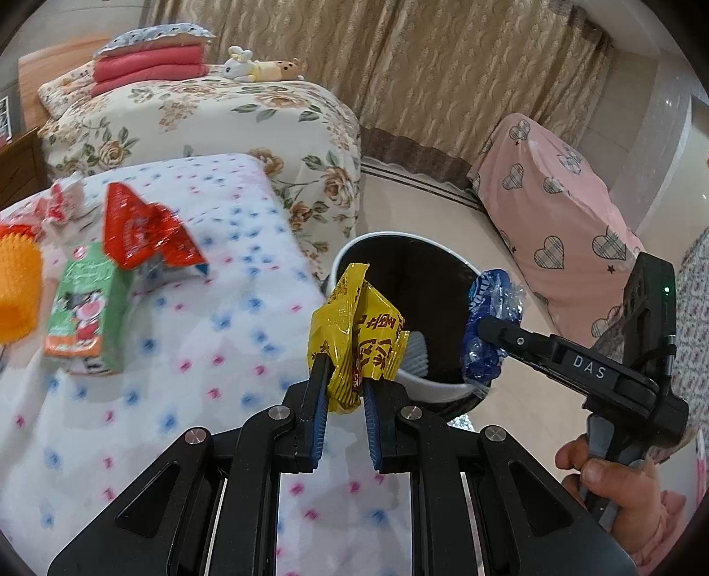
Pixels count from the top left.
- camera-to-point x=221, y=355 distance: 0.148 m
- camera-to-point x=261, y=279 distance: 0.194 m
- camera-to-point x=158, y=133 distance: 0.632 m
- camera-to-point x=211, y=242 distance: 0.205 m
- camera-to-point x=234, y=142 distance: 0.695 m
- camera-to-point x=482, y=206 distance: 1.916 m
